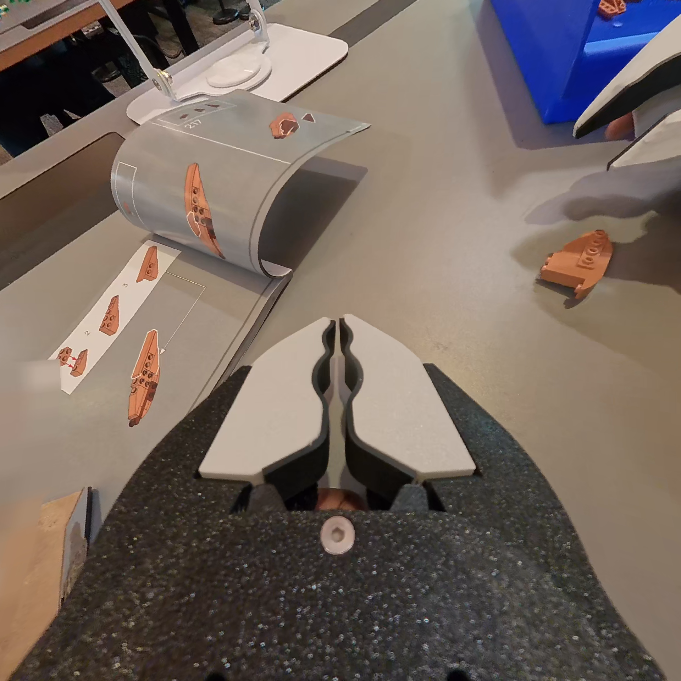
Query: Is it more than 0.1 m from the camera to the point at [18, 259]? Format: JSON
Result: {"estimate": true}
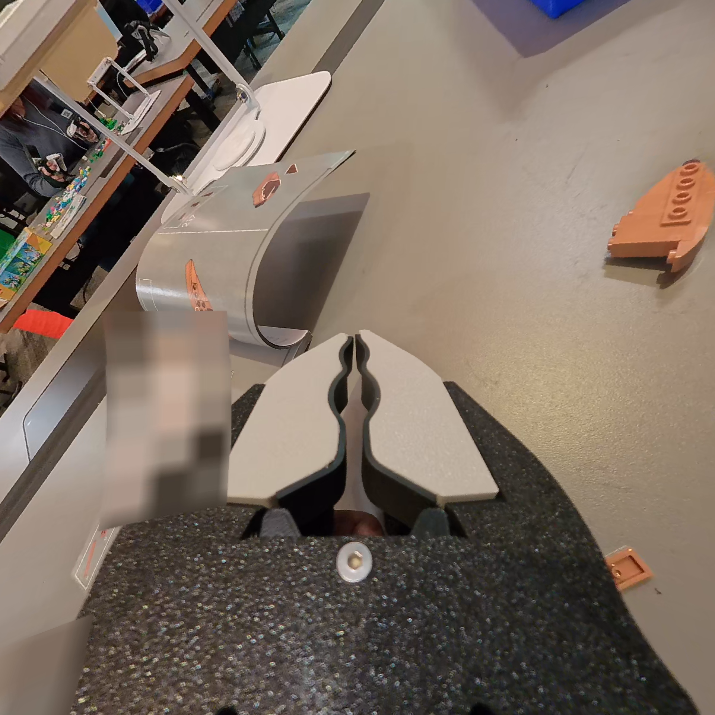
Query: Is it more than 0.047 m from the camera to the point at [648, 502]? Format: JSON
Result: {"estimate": true}
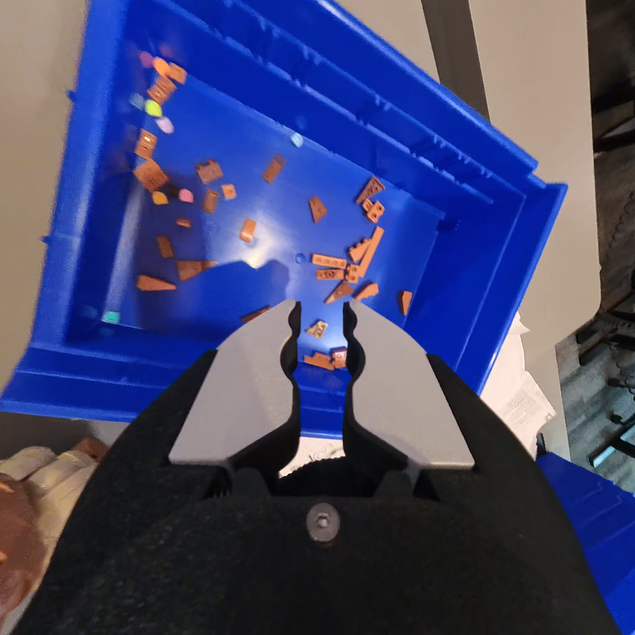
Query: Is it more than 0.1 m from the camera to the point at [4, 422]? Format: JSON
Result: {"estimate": true}
